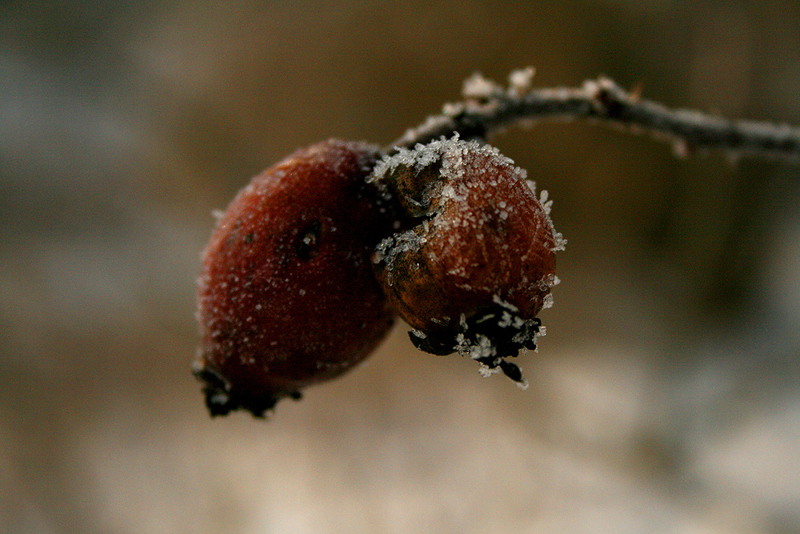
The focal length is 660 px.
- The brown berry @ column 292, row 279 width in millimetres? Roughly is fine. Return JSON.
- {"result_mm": 14}
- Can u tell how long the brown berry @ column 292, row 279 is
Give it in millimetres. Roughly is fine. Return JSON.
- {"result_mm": 20}
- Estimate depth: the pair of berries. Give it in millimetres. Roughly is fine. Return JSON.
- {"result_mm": 45}
